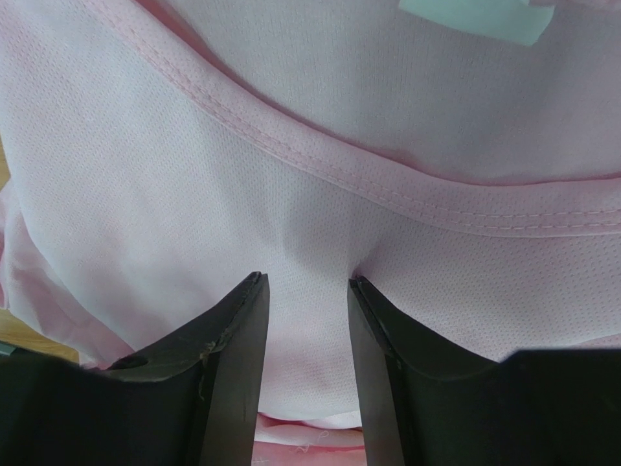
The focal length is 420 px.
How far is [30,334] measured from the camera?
375mm

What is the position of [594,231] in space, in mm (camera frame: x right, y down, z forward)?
(79, -1, 116)

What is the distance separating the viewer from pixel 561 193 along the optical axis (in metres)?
0.11

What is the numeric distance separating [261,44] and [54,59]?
0.07 m

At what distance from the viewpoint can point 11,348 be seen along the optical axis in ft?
1.42

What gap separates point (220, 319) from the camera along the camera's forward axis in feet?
0.32

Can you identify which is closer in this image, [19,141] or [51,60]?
[51,60]

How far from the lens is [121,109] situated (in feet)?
0.46

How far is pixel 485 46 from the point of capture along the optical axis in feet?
0.32

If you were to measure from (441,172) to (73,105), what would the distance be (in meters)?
0.13

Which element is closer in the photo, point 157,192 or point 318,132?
point 318,132

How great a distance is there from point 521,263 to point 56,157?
17.4cm

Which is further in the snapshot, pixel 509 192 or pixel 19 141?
pixel 19 141

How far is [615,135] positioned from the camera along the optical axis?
103 mm

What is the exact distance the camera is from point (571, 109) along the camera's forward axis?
0.327ft

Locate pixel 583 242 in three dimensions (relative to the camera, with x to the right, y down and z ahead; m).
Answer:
(0.078, 0.003, 0.118)

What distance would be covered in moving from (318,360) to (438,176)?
98mm
